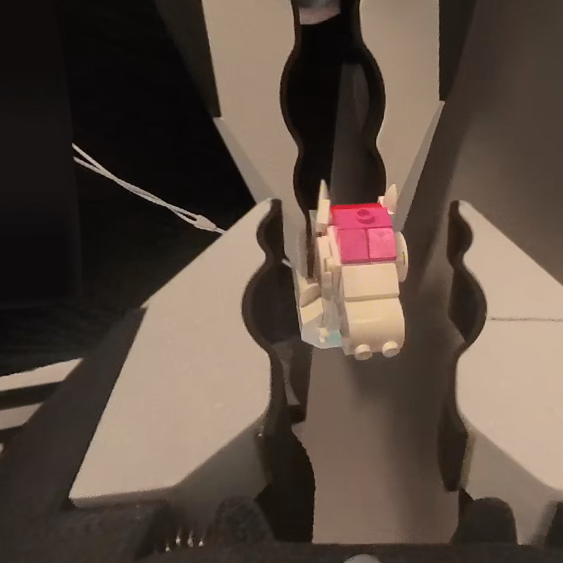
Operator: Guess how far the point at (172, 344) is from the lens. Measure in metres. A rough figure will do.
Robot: 0.09 metres
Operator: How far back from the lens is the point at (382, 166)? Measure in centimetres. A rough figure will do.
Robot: 15 centimetres
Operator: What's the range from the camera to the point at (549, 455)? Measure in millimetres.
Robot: 63 millimetres
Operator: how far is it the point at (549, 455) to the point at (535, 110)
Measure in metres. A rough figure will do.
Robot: 0.11 metres
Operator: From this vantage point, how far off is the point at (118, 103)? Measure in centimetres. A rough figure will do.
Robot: 25 centimetres
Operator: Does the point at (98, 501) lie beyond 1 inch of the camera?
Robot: yep
